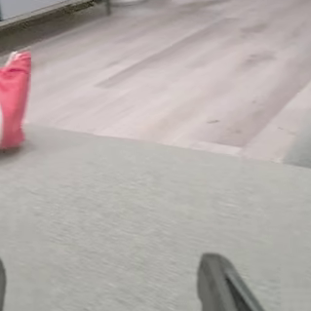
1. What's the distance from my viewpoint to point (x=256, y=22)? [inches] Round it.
106 inches
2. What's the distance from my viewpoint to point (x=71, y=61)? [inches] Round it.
89 inches
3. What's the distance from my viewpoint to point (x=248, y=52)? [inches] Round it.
85 inches
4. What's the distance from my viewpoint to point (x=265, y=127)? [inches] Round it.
57 inches
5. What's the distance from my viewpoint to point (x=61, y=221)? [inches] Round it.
13 inches
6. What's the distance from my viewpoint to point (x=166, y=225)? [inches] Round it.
12 inches
